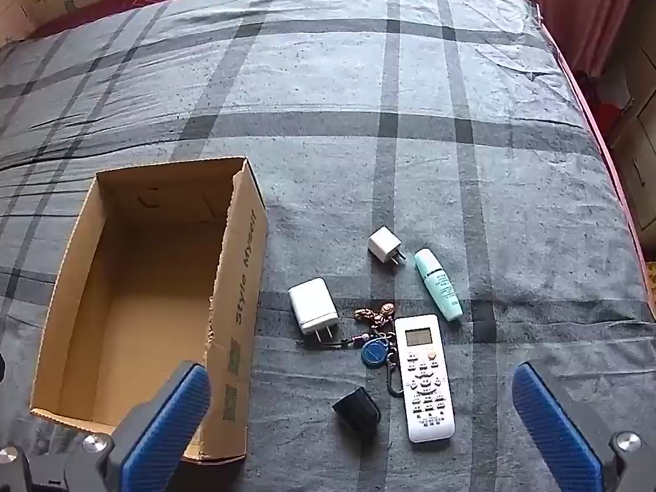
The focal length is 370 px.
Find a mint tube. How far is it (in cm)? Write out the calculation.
Pixel: (438, 283)
Edge pixels: (419, 250), (458, 320)
Apparent span = sqrt((458 - 419)^2 + (320 - 250)^2) = 80 px
Physical span: about 9.2 cm
Distance = focal length * physical span / apparent span = 370 * 9.2 / 80 = 42.5 cm
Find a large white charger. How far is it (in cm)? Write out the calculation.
Pixel: (312, 305)
Edge pixels: (303, 282), (325, 340)
Apparent span = sqrt((325 - 303)^2 + (340 - 282)^2) = 62 px
Physical span: about 6.8 cm
Distance = focal length * physical span / apparent span = 370 * 6.8 / 62 = 40.6 cm
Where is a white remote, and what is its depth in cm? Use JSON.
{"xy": [427, 377], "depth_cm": 36.2}
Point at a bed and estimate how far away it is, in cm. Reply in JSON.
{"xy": [431, 80], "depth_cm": 58.2}
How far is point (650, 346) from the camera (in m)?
0.363
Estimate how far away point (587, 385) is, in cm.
35.0
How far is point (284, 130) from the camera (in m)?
0.529
